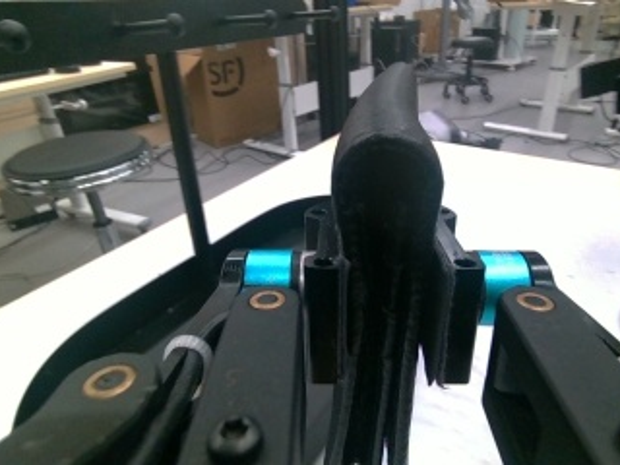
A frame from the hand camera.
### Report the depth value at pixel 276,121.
2.6 meters

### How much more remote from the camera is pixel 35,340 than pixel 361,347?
0.2 meters

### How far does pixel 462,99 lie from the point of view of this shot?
3.2 meters

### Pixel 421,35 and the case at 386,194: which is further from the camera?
pixel 421,35

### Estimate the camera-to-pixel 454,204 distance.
0.4 meters

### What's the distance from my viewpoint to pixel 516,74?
3.9 meters

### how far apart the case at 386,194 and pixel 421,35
4.5 meters

